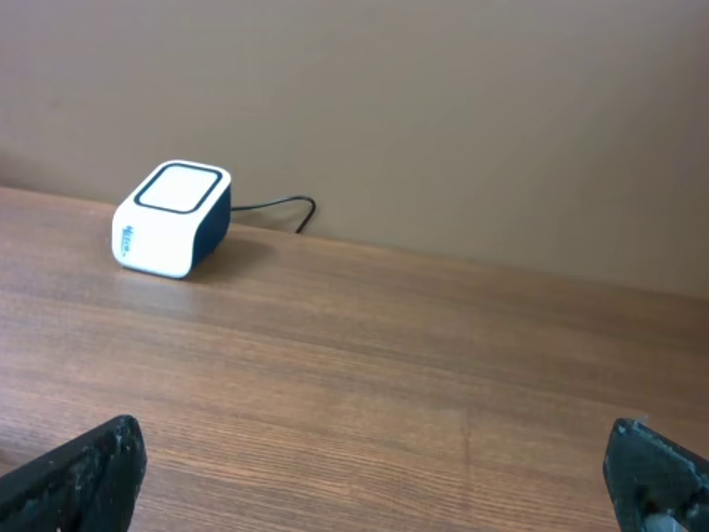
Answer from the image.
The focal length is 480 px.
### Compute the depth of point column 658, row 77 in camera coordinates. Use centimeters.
52.0 cm

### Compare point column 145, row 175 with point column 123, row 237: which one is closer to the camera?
point column 123, row 237

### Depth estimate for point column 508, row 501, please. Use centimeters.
30.1 cm

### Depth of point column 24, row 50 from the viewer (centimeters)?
59.3 cm

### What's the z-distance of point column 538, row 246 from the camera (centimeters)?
62.1 cm

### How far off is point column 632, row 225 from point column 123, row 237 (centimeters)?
59.7 cm

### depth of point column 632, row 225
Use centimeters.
59.4 cm

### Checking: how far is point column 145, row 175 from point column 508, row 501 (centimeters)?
57.5 cm

